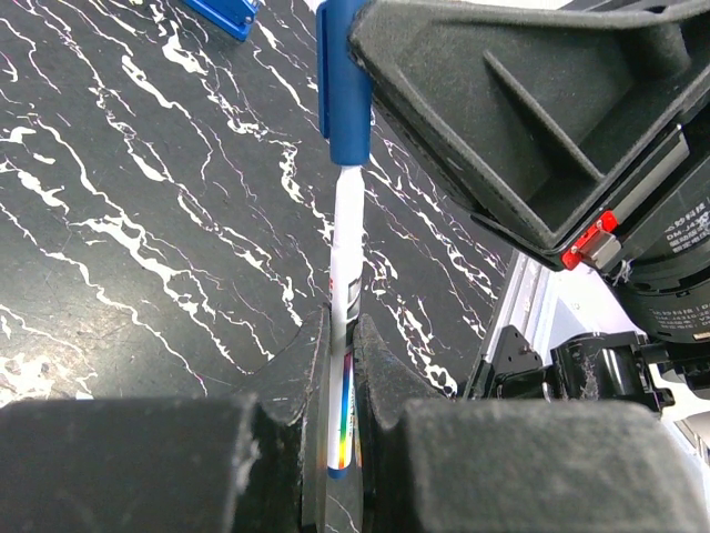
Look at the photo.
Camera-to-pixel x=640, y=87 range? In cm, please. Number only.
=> 12.7
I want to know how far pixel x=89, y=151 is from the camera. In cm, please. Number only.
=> 29.6
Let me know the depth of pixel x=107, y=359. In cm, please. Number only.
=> 25.3
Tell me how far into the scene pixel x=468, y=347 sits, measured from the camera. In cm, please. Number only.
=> 46.5
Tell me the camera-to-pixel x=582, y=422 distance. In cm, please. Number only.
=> 3.3
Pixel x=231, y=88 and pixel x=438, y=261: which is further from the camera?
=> pixel x=438, y=261
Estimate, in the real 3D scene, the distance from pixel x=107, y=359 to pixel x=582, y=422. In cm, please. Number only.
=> 27.4
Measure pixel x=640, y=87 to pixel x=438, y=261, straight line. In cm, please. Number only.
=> 37.0
